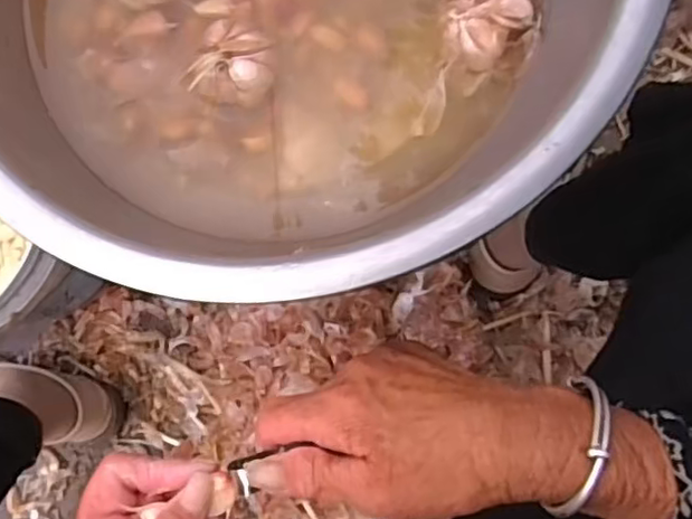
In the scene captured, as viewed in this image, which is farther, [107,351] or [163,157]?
[107,351]

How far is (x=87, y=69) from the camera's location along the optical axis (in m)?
0.42

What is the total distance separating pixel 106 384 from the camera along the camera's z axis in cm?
77.4

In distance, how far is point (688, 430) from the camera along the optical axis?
0.29m

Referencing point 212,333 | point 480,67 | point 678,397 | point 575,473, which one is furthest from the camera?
point 212,333

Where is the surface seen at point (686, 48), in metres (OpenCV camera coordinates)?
(0.359, -0.223, 0.781)

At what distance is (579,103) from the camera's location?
0.32 metres

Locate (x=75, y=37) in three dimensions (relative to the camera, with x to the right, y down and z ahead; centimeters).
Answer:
(-17.3, -14.1, 42.7)

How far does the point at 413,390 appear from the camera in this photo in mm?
297

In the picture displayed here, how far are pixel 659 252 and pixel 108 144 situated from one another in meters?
0.33

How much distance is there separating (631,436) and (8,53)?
389 millimetres

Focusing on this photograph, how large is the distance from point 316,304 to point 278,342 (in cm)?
5.8

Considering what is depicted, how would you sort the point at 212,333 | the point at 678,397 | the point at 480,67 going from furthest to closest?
the point at 212,333, the point at 480,67, the point at 678,397

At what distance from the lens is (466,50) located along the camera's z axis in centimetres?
41.0

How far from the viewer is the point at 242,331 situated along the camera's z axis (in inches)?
28.36

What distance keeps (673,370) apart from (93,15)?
39.8 cm

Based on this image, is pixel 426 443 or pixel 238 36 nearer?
pixel 426 443

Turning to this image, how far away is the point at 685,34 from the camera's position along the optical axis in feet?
2.57

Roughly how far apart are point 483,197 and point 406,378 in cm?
8.7

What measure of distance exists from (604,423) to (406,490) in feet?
0.28

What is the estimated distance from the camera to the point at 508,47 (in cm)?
41.1

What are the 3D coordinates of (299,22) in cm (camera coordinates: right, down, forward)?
(-3.1, -14.8, 43.6)

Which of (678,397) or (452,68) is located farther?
(452,68)
